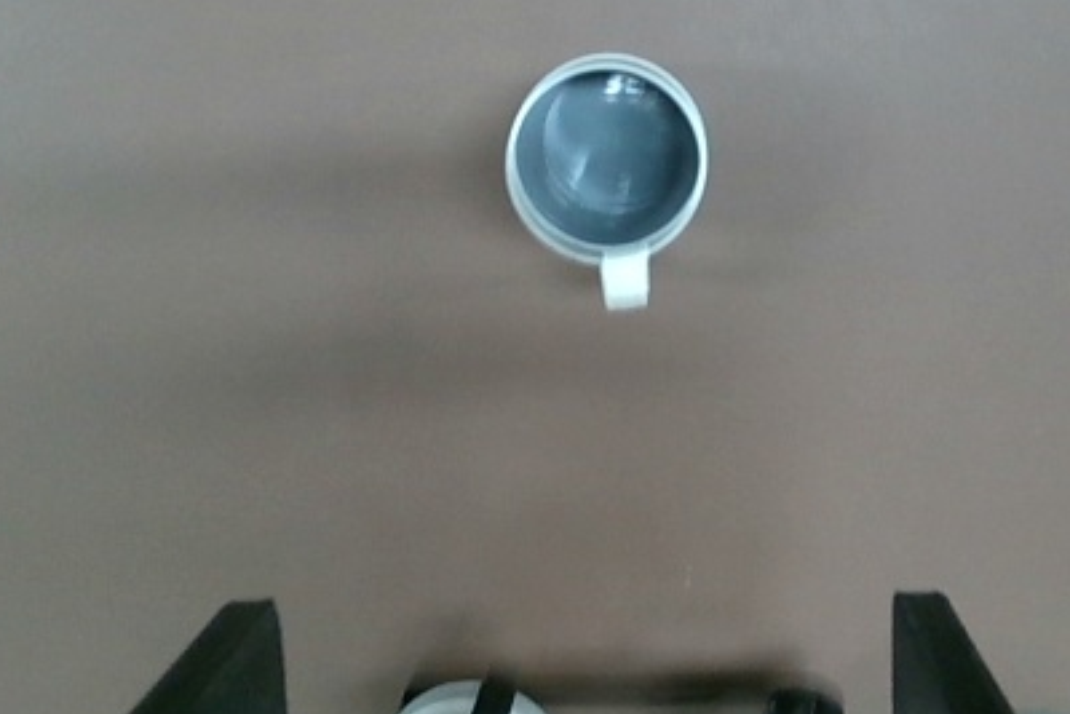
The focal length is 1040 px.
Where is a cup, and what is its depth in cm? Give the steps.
Location: (605, 140)
Edges: (557, 253), (657, 66)
Span in the image = √((657 - 557)² + (253 - 66)²) = 212 px
Physical span ≈ 9.5 cm
Depth = focal length × physical span / span in the image = 1040 × 9.5 / 212 = 46.6 cm
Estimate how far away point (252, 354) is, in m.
0.539
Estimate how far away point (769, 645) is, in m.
0.565
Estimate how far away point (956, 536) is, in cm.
55.1
